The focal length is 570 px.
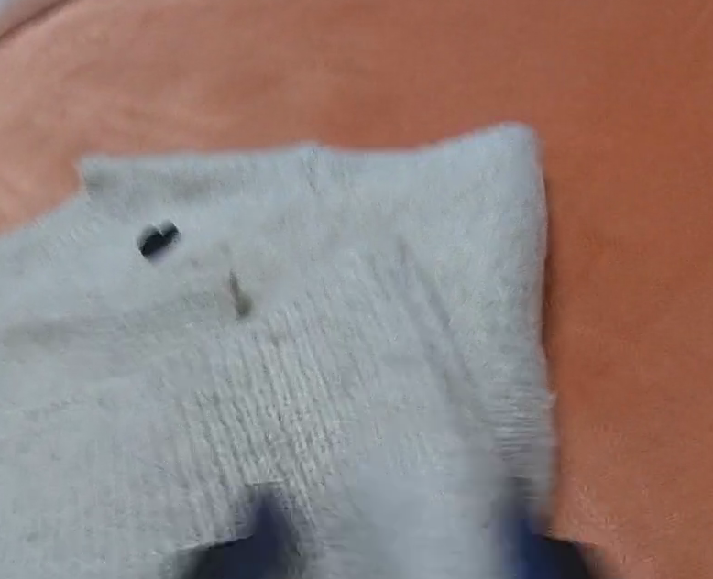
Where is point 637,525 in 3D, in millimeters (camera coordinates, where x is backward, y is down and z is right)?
(-121, 58, 71)

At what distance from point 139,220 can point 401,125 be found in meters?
0.123

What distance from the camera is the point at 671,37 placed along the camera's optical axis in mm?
251

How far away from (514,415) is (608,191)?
0.338 ft

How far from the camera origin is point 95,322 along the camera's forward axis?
0.650 feet

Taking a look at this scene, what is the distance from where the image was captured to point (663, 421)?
136 millimetres

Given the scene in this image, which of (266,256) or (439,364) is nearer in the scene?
(439,364)

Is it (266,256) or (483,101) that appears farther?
(483,101)

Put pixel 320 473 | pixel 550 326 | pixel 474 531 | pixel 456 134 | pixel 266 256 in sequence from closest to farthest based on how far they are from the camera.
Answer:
1. pixel 474 531
2. pixel 320 473
3. pixel 550 326
4. pixel 266 256
5. pixel 456 134

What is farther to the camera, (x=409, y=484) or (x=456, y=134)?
(x=456, y=134)

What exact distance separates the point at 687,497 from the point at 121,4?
0.708m

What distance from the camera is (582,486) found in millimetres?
132

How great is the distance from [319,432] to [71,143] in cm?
31.9

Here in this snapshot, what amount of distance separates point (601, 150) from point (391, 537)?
0.550 feet

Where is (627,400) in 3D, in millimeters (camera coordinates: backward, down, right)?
(-143, 30, 75)

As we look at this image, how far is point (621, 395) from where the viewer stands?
0.144m

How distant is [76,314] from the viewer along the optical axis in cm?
20.5

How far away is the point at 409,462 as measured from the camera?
12.9 centimetres

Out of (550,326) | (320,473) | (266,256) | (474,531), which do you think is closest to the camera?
(474,531)

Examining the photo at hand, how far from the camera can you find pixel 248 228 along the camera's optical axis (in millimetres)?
205

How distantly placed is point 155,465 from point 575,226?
15.5 cm

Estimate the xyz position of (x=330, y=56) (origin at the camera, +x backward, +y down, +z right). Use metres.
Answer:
(-0.311, -0.136, -0.016)

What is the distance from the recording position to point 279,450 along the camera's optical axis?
0.141m
